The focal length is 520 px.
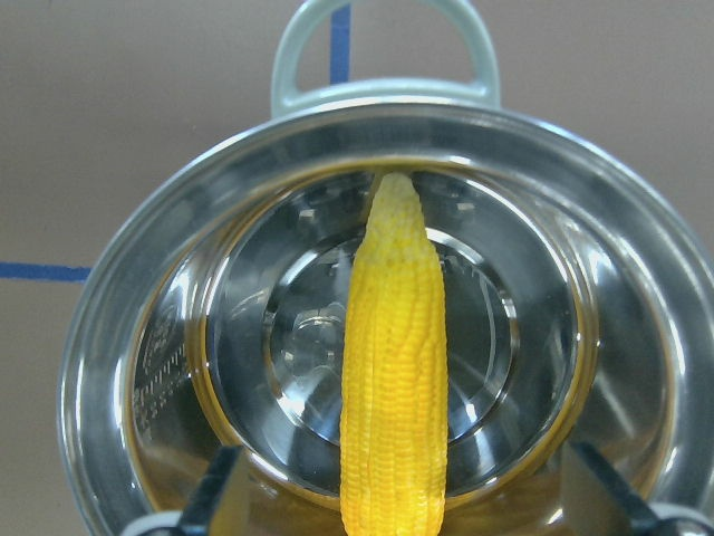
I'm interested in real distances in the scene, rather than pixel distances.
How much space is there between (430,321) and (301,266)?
0.078m

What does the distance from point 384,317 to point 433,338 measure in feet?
0.079

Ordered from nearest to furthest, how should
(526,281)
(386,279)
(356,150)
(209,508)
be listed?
1. (209,508)
2. (356,150)
3. (386,279)
4. (526,281)

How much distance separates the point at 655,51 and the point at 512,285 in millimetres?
145

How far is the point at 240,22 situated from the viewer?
0.269 metres

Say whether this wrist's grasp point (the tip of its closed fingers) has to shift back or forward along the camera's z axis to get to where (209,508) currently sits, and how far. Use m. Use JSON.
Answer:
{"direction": "back", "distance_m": 0.047}

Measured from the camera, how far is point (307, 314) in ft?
0.885

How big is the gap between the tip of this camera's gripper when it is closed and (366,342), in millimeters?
65

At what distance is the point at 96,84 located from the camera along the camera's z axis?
278mm

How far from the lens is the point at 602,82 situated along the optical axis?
0.272 m

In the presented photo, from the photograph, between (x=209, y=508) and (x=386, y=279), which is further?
(x=386, y=279)

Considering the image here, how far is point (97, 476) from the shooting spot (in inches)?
7.42

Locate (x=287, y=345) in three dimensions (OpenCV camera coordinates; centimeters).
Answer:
(-4.0, 4.2, 27.5)

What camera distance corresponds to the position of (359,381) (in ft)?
0.740

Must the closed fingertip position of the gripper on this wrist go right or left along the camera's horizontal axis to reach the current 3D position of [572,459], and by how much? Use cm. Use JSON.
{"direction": "right", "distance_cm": 4.5}

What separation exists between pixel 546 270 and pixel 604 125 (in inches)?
3.80

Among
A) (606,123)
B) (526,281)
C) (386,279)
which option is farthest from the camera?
(606,123)

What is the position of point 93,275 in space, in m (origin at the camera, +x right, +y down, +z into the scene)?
(-0.087, 0.003, 0.167)

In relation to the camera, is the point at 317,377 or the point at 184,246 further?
the point at 317,377

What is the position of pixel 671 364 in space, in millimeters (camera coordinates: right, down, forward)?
(111, 35, 186)

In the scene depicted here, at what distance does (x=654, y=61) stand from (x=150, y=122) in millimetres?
271

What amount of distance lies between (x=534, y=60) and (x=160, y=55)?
0.198 metres

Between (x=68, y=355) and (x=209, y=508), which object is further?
(x=68, y=355)

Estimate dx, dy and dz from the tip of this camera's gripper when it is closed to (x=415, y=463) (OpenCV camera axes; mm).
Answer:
(12, 29, 68)

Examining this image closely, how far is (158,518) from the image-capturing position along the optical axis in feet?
0.440

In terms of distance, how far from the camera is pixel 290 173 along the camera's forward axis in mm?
164

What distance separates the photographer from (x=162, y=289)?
186mm
